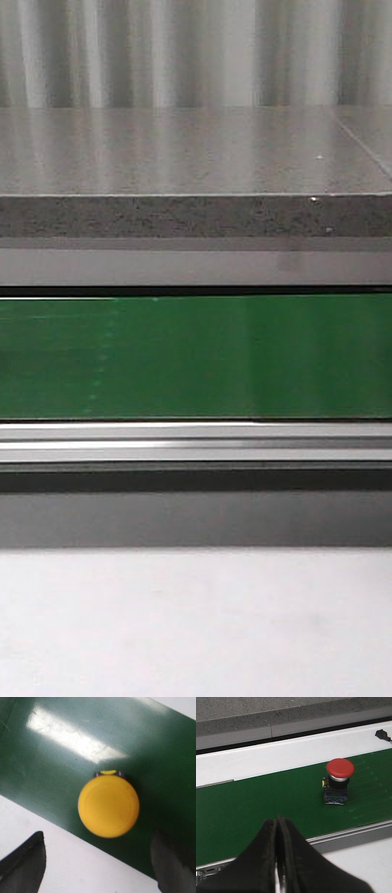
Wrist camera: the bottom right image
1. What's the red button at (340,769)'s width in millimeters? A rough figure will do. Spell it out.
Thirty-eight millimetres.
